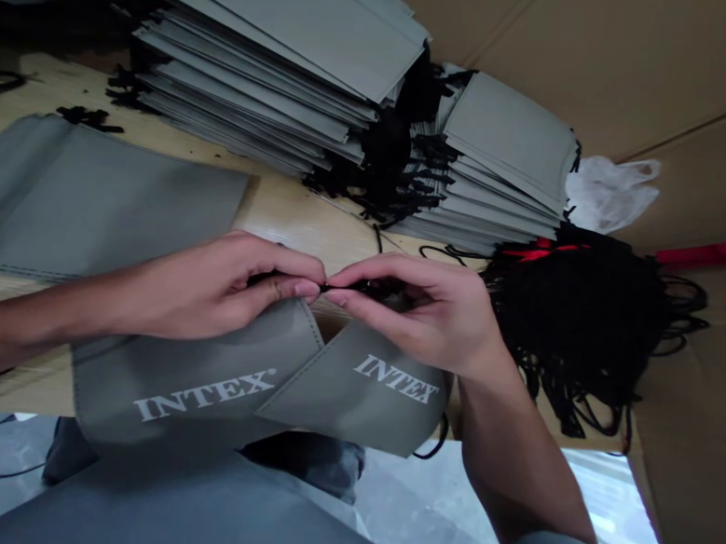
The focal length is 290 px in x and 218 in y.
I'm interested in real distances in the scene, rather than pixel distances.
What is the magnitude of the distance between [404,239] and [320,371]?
0.225 meters

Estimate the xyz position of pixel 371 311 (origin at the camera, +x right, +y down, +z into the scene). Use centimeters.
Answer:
(0.5, 3.3, 19.3)

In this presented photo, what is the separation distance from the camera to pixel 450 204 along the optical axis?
30.6cm

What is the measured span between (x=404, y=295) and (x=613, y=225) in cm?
48.5

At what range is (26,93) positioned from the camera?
0.222 metres

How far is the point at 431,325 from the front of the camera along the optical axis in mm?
188

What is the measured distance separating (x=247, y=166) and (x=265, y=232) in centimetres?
10.2

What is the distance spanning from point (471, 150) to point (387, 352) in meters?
0.280

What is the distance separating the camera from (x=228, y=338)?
0.199 m

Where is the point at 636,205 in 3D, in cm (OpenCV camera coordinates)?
(41.4, -13.8, 48.6)

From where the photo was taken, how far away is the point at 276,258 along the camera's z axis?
0.166 metres

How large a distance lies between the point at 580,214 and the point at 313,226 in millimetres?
454

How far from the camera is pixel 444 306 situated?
18.3 cm

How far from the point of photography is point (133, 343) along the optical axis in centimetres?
19.5

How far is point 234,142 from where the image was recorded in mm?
264

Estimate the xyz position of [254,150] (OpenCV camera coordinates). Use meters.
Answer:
(-0.107, -0.160, 0.269)

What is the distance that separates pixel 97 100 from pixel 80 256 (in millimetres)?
219

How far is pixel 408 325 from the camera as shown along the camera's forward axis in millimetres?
191
